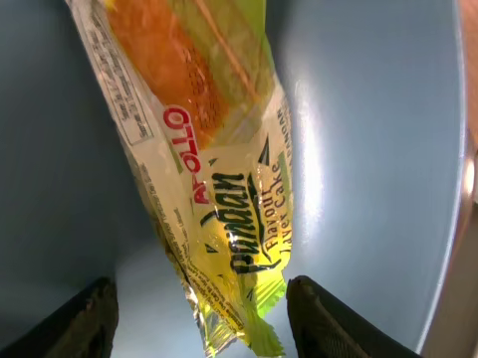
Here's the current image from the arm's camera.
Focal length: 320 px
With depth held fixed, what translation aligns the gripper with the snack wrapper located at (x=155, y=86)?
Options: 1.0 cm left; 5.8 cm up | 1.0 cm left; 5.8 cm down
1.0 cm left; 5.8 cm up
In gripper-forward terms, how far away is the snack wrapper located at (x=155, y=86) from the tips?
1.1 cm
